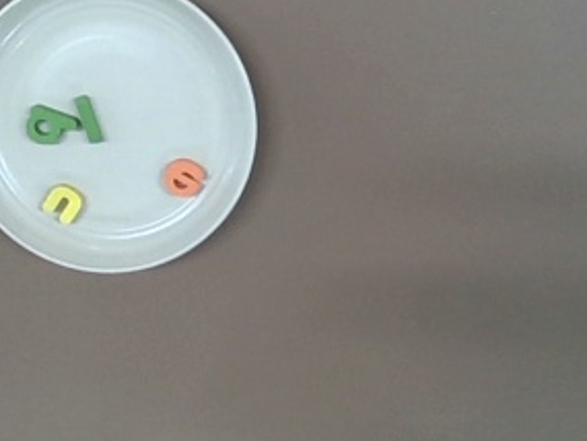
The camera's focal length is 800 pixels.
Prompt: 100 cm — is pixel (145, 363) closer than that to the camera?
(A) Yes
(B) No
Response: (A) Yes

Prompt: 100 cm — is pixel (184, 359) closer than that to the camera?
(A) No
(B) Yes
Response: (B) Yes

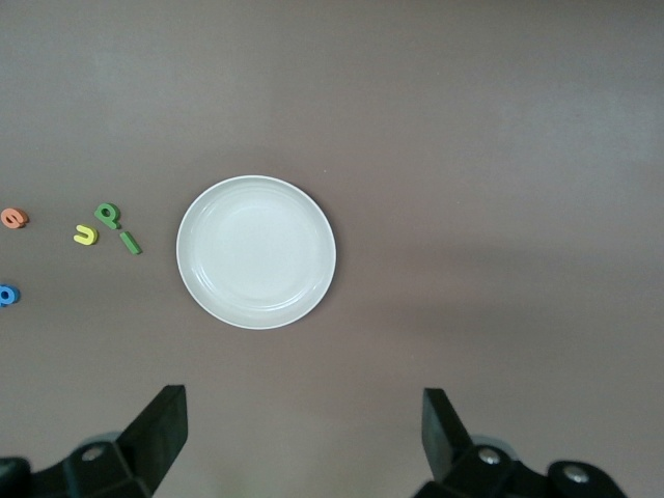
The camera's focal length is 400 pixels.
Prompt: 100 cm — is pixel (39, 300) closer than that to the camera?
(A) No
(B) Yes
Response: (B) Yes

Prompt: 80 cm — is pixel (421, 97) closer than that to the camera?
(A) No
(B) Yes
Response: (B) Yes

